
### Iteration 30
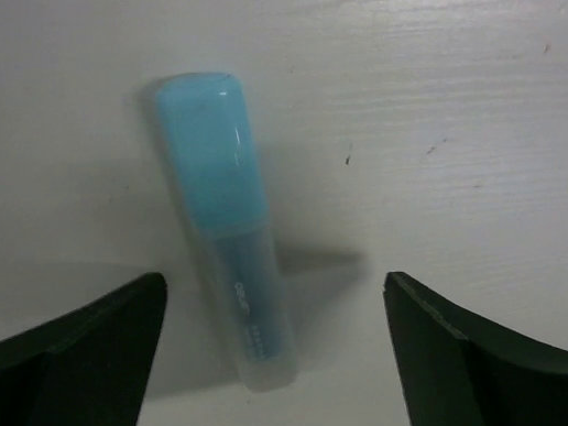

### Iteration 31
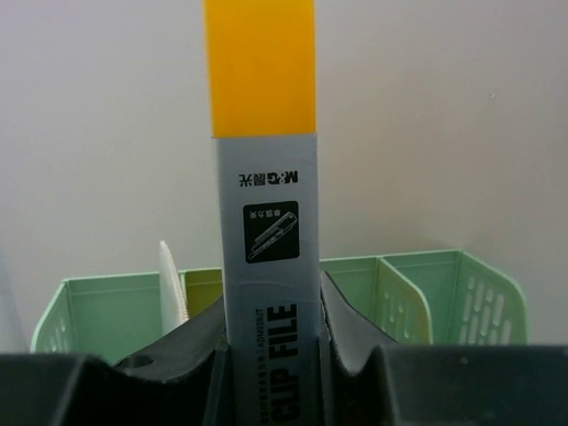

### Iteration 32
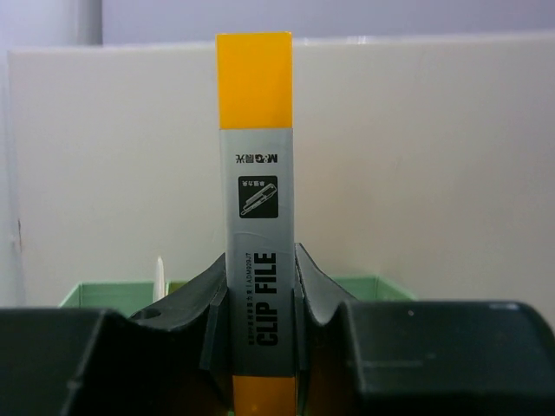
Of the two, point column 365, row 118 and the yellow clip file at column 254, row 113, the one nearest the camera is the yellow clip file at column 254, row 113.
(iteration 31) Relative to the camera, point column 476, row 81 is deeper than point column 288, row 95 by 26 cm.
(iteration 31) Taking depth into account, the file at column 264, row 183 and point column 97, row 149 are 44 cm apart.
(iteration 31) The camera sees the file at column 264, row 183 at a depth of 8 cm.
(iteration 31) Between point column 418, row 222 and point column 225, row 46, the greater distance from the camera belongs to point column 418, row 222.
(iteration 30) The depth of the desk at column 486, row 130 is 15 cm.
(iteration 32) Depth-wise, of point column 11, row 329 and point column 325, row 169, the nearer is point column 11, row 329.
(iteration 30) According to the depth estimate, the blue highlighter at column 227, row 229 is 14 cm from the camera.
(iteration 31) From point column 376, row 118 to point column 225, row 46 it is 31 cm.
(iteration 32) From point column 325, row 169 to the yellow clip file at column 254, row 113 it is 32 cm.
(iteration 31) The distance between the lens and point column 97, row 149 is 47 cm.
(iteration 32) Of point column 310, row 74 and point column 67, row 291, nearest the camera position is point column 310, row 74.
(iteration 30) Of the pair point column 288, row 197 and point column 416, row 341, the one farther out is point column 288, row 197.
